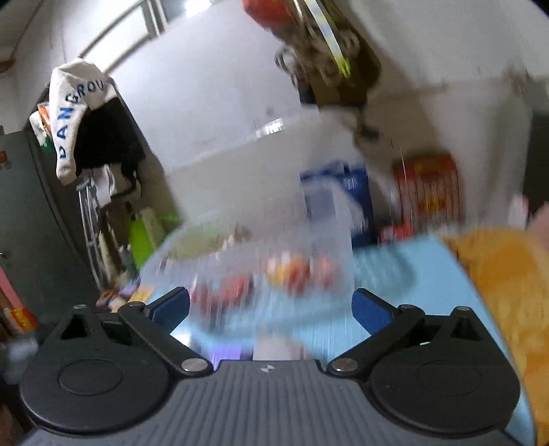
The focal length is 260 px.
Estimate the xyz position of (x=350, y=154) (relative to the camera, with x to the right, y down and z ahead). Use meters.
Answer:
(0.301, -0.289, 0.919)

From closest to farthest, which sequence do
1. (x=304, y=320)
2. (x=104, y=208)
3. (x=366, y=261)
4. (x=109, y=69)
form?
(x=304, y=320), (x=366, y=261), (x=109, y=69), (x=104, y=208)

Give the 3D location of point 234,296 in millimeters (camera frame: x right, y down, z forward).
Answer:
(-44, 78, 290)

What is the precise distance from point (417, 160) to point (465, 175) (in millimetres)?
232

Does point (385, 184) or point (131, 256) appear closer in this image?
point (385, 184)

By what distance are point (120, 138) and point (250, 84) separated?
655mm

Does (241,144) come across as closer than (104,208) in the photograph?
Yes

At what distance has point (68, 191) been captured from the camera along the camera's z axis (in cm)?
170.4

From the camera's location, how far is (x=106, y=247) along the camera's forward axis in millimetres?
1385

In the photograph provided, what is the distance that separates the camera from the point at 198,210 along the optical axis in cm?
122.1

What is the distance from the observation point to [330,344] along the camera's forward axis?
25.8 centimetres

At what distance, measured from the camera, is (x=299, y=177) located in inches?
39.99

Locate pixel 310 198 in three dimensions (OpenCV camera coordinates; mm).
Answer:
(62, -51, 406)

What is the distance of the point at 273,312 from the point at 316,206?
0.601 ft

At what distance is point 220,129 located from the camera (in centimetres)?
101.5

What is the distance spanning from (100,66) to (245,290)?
5.082 ft

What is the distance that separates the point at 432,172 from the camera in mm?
804

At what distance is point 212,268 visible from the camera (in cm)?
25.8

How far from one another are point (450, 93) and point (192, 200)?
4.063 feet

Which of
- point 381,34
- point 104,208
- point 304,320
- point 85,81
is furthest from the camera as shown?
point 104,208

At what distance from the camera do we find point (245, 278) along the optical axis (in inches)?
10.82

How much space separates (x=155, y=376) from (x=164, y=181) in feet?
4.237

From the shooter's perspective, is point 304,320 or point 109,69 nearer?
point 304,320
